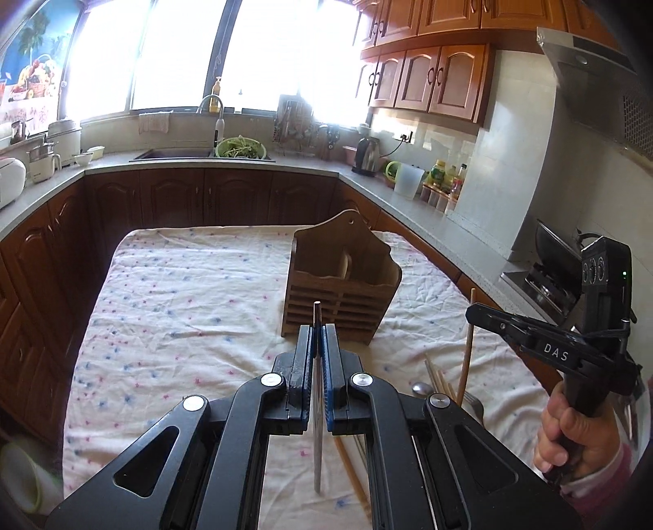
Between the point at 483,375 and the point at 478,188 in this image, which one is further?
the point at 478,188

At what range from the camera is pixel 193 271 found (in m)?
0.440

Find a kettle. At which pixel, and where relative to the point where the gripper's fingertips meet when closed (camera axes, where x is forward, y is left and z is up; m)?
[366, 156], offset (1.235, -0.308, 0.689)

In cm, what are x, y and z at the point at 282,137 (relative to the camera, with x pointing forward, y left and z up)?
(144.6, 20.3, 83.1)

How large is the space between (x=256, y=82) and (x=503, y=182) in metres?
1.706

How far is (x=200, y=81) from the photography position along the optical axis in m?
1.323

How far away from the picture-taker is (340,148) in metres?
1.645

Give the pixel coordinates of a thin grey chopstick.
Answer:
(316,322)

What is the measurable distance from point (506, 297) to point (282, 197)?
1133 millimetres

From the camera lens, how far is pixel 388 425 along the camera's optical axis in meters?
0.058

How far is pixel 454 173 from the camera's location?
116.1 cm

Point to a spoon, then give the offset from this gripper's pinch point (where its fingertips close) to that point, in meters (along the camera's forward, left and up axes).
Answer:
[423, 389], offset (0.179, -0.158, -0.143)

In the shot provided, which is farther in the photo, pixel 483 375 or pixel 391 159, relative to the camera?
pixel 391 159

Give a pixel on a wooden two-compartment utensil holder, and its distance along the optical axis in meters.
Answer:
(340, 280), 0.311 meters

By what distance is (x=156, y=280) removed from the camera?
395 mm

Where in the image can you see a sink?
(176, 153)

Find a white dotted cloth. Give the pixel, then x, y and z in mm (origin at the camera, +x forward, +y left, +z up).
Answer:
(183, 294), at (386, 221, -46)

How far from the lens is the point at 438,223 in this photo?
0.875 metres

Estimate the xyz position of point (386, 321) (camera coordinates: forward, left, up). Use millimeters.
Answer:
(432, -129, -96)

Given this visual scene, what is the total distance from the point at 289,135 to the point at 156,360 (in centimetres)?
153.1

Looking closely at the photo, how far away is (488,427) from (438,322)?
241mm

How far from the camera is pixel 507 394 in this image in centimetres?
30.1

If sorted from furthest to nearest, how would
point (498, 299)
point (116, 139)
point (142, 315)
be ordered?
point (116, 139), point (498, 299), point (142, 315)
